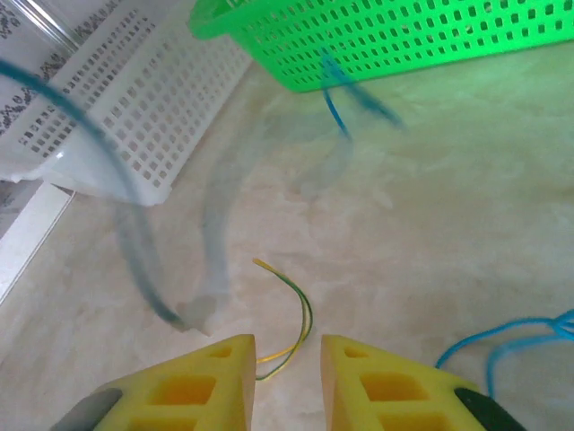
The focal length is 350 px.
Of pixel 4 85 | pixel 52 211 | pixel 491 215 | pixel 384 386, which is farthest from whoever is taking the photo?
pixel 4 85

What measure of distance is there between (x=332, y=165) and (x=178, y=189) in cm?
16.8

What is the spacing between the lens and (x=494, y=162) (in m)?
0.182

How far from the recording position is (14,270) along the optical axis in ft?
1.410

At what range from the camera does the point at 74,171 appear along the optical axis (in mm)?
261

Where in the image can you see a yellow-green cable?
(304, 314)

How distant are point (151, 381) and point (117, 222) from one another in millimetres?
346

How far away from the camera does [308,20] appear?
223 mm

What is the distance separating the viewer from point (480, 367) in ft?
0.452

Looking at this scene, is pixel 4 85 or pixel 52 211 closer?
pixel 52 211

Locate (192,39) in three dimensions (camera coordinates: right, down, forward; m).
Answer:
(-0.084, -0.159, 0.311)

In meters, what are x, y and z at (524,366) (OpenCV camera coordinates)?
(0.089, 0.055, 0.131)

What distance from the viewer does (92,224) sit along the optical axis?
1.324 feet

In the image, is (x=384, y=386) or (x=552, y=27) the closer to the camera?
(x=384, y=386)

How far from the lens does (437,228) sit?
17.9 cm

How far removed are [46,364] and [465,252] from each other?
0.338 m

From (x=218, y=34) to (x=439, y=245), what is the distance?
197 mm

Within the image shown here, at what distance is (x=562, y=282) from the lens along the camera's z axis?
0.454ft
